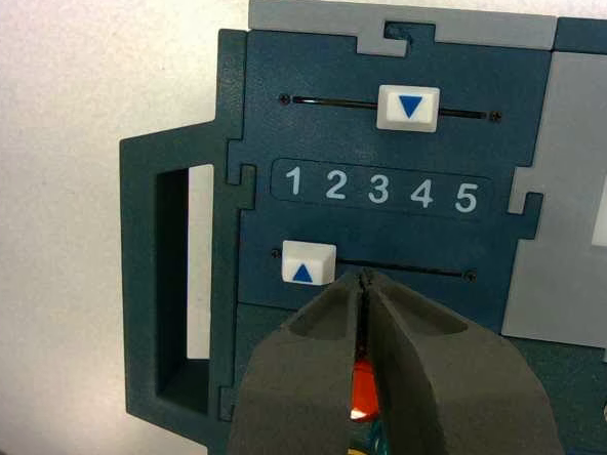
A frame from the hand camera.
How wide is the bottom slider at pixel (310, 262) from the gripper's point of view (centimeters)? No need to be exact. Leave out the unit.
2
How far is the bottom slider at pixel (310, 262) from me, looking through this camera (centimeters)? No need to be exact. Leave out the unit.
15
